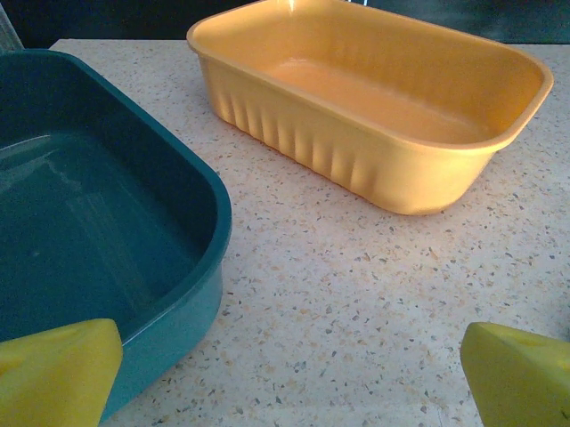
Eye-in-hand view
**To get the teal tray seen at <178, 294> more centred, should the arm rotate the camera a bit right?
1) no 2) yes**
1

**Sliding the camera sideways to centre the teal tray seen at <178, 294>, which way should it move, right or left?
1) right 2) left**
2

